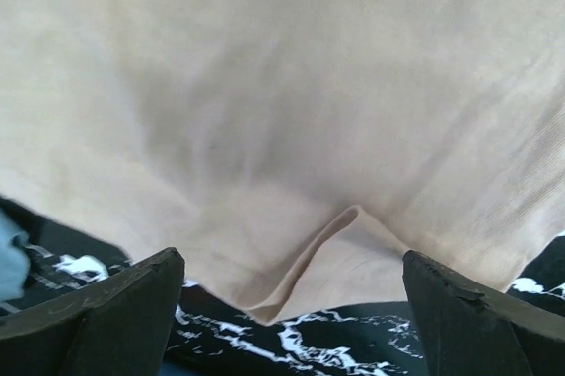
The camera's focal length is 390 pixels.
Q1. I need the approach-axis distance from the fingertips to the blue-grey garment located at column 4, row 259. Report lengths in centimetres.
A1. 5.1

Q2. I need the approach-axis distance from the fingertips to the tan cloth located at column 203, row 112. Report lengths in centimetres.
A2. 4.9

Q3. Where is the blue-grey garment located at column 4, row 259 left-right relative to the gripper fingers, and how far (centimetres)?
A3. 18.8 to the left

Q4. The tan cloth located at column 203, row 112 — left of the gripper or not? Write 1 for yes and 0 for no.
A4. 1

